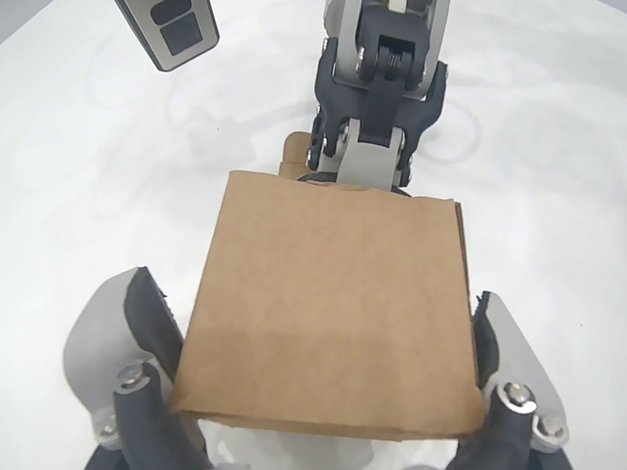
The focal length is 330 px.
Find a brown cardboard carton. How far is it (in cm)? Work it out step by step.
Pixel: (331, 313)
Edges: (198, 292), (471, 331)
Size in the image = sqrt((471 - 198)^2 + (331 - 292)^2) = 276 px
Real size ≈ 8.5 cm
Depth = focal length * real size / size in the image = 330 * 8.5 / 276 = 10.2 cm
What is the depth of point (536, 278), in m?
0.21
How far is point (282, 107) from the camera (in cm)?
24.0
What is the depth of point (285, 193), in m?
0.12
